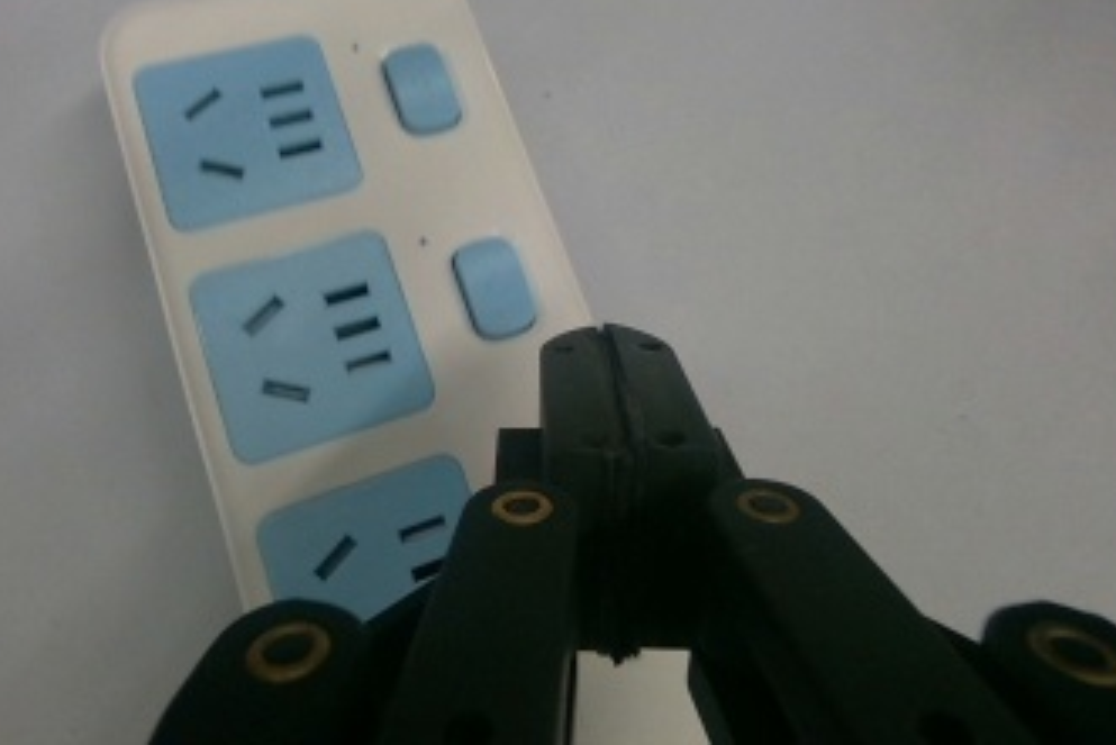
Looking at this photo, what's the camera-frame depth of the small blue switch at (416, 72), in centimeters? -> 14 cm
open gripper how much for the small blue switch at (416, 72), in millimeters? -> 11 mm
